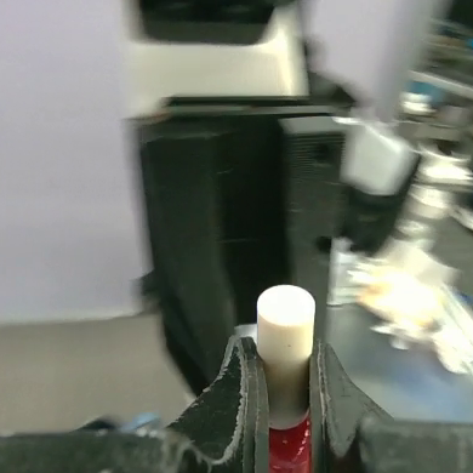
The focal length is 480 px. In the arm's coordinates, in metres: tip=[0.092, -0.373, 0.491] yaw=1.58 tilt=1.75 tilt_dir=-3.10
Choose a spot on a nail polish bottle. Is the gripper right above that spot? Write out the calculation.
Nail polish bottle: pixel (285, 307)
Spot straight below the gripper: below the image
Gap right in the image ≈ -0.006 m
Gap up in the image ≈ -0.015 m, ignoring height (the point only appears above the landing spot because of the viewpoint)
Image right, in the arm's axes = (cos(yaw), sin(yaw)) = (cos(1.58), sin(1.58)) = (-0.009, 1.000)
Image up, in the arm's axes = (-sin(yaw), cos(yaw)) = (-1.000, -0.009)
Move = gap right · image right + gap up · image up = -0.006 · (-0.009, 1.000) + (-0.015) · (-1.000, -0.009) = (0.015, -0.006) m
New position = tip + move = (0.092, -0.373) + (0.015, -0.006) = (0.107, -0.379) m
Length of the move = √(0.015² + (-0.006)²) = 0.016 m
Lined up (within 0.02 m)? 0.016 < 0.02, so yes
